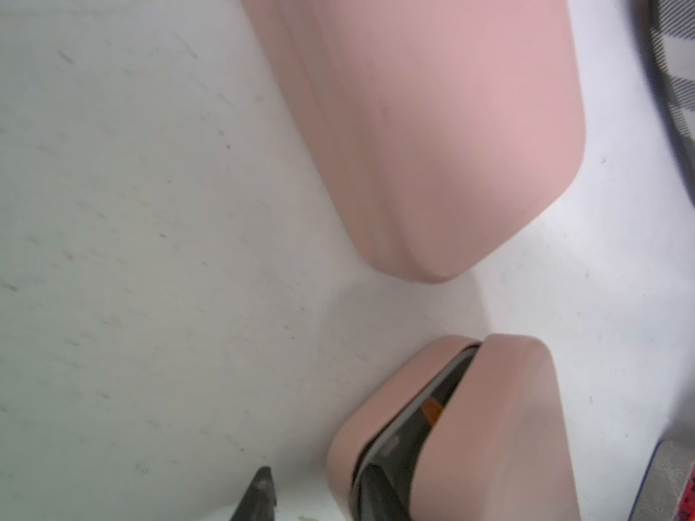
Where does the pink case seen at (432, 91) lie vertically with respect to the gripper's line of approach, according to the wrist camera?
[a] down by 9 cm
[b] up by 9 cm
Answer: [b] up by 9 cm
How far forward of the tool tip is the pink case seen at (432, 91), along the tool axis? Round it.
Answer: 2 cm.
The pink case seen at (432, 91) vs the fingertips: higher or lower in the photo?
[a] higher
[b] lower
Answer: [a] higher
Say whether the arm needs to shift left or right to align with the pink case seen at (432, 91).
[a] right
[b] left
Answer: [a] right
